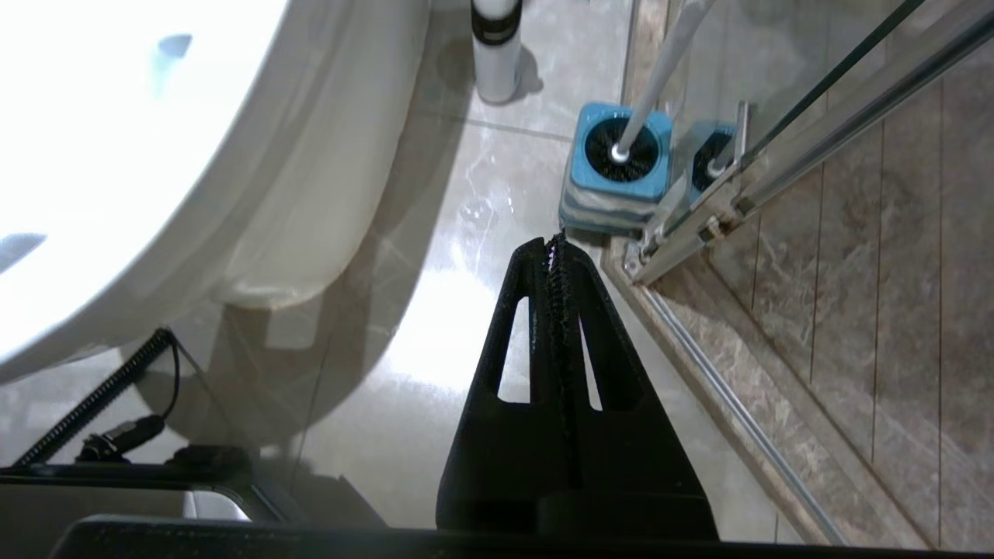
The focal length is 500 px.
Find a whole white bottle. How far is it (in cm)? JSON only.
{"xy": [491, 47], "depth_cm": 58.7}
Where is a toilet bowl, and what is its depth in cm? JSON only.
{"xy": [202, 115], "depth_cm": 27.9}
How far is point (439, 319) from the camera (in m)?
0.65
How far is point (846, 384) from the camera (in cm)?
58.1
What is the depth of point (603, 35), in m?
0.74
